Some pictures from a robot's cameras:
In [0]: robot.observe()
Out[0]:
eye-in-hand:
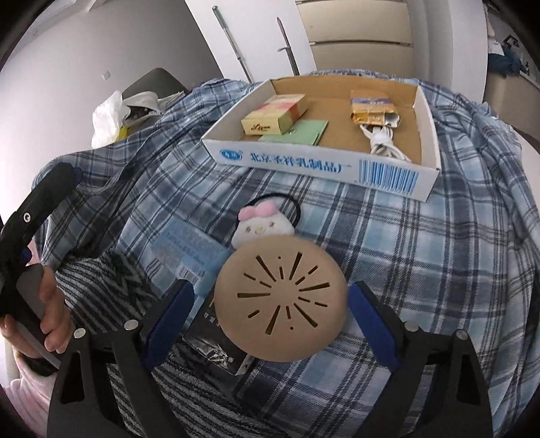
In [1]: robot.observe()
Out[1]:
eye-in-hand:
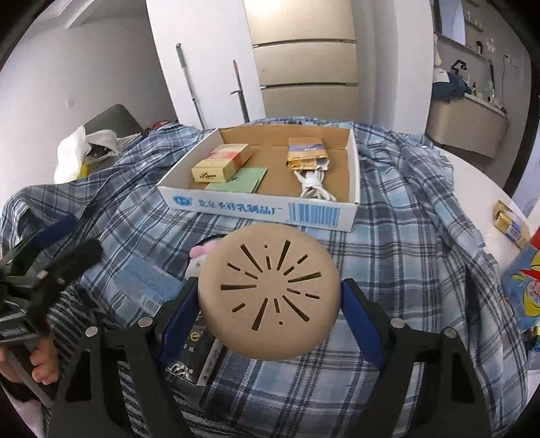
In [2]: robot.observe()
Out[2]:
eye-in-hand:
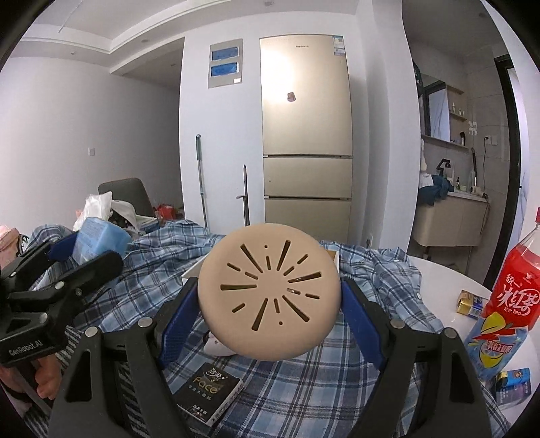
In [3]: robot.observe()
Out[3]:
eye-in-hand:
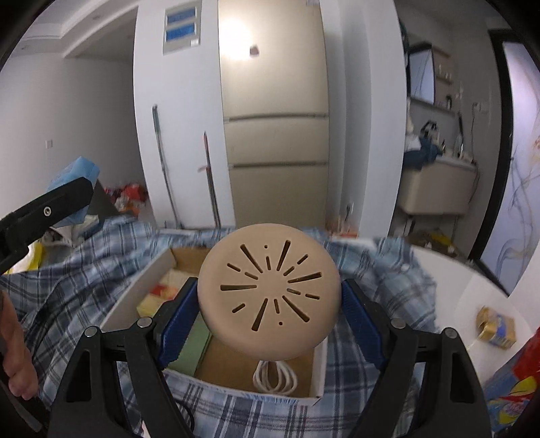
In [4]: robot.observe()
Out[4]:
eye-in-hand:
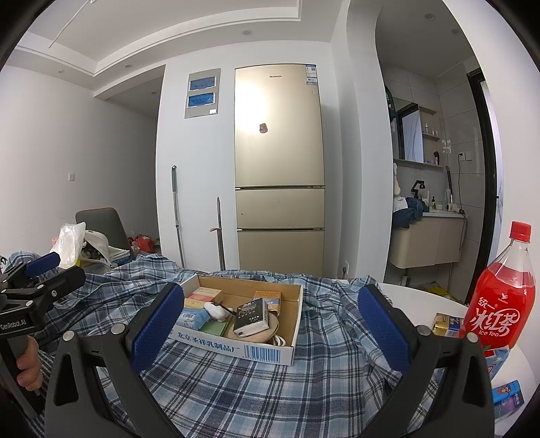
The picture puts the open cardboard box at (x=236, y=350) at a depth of 246 mm.
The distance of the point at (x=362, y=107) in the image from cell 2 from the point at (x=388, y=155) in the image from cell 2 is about 594 mm.
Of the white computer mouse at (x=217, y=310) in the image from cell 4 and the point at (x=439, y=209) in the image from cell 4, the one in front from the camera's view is the white computer mouse at (x=217, y=310) in the image from cell 4.
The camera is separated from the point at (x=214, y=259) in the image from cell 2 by 108 mm.
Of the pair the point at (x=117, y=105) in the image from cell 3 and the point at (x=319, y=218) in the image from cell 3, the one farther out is the point at (x=117, y=105) in the image from cell 3.
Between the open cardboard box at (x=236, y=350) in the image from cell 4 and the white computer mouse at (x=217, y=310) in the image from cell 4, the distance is 90 mm.
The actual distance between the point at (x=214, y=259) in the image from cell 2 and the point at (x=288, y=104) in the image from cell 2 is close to 1183 mm.
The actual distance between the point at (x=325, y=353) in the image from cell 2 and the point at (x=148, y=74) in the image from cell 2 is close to 3619 mm.
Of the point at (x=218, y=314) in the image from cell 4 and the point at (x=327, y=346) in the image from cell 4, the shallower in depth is the point at (x=327, y=346) in the image from cell 4.
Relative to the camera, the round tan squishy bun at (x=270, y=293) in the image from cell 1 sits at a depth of 102 mm.
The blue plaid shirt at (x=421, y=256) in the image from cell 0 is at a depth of 122 mm.
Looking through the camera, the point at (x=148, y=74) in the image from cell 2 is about 2095 mm away.
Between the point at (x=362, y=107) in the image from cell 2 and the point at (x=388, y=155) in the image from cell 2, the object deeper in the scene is the point at (x=362, y=107) in the image from cell 2.
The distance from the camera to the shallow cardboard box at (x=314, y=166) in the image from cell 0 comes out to 177 mm.
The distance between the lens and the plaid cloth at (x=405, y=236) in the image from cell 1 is 182 mm.
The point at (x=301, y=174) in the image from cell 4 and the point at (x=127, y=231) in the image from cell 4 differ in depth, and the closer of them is the point at (x=301, y=174) in the image from cell 4.
